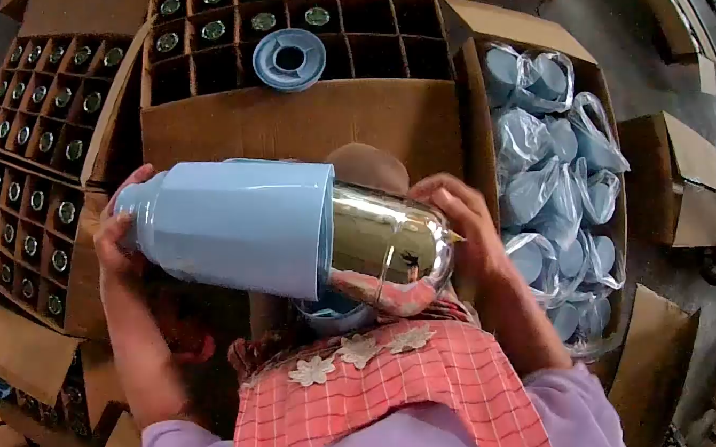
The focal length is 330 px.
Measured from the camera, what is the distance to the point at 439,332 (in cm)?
28.3

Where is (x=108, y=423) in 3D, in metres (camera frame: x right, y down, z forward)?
(-0.617, 0.509, 0.547)

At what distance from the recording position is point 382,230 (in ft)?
0.872

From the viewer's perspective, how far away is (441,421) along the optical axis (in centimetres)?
20.5

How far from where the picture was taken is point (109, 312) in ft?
0.955

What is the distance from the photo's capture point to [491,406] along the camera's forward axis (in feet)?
0.657

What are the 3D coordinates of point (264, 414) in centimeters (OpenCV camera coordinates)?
(-7.2, 15.7, 23.1)

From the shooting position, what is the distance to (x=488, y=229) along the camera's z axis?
31.8 centimetres

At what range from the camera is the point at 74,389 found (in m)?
0.516

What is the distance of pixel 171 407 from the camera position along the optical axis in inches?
11.39

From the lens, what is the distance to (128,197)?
28.8cm

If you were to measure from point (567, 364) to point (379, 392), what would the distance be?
0.778ft

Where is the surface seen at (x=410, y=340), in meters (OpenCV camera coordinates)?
(0.050, 0.101, 0.280)
